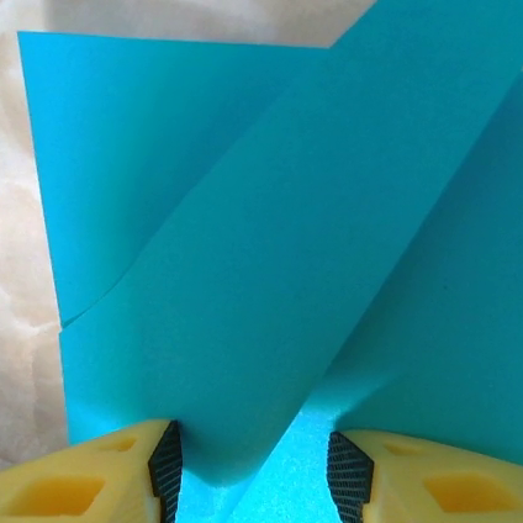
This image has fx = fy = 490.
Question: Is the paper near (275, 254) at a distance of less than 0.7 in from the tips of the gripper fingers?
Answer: No.

